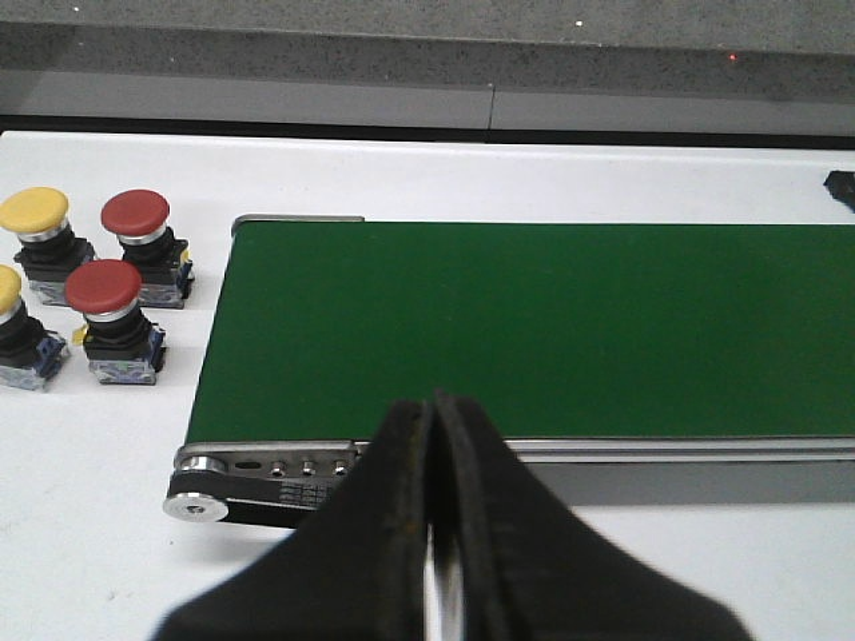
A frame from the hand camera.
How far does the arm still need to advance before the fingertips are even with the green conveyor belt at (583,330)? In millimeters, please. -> About 228 millimeters
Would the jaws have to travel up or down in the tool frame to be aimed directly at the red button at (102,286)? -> Down
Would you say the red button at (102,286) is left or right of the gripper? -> Left
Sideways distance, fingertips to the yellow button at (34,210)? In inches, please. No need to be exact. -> Left: 9 inches
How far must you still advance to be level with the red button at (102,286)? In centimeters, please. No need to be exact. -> About 23 centimeters
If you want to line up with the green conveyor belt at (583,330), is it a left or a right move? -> Right
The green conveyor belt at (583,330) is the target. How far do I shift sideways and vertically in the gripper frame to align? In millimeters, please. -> Right: 87 millimeters, then down: 72 millimeters
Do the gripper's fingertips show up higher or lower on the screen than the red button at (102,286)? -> Lower
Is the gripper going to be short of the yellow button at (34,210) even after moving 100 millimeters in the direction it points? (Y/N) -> Y
